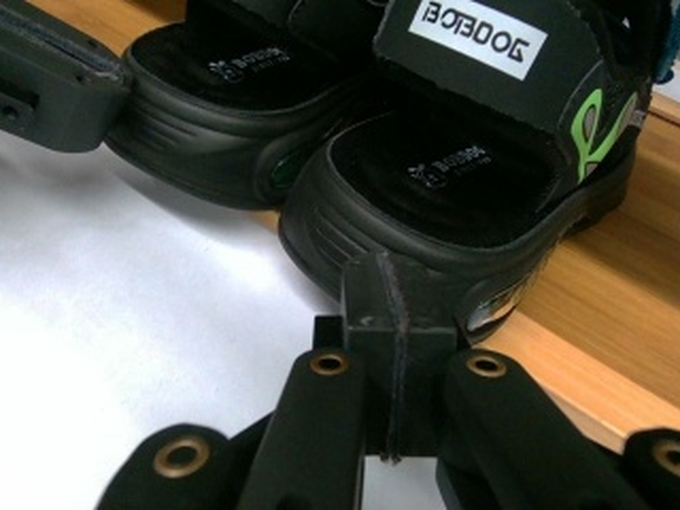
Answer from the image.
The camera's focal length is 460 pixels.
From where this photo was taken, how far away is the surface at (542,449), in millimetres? 53 millimetres.
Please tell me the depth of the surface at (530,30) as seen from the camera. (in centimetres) 10.6 centimetres.
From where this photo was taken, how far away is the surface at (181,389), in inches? 4.8 inches.
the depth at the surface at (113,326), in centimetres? 13.1 centimetres.
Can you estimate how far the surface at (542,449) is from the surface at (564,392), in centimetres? 8.9 centimetres.
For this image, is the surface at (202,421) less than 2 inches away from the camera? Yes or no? No.
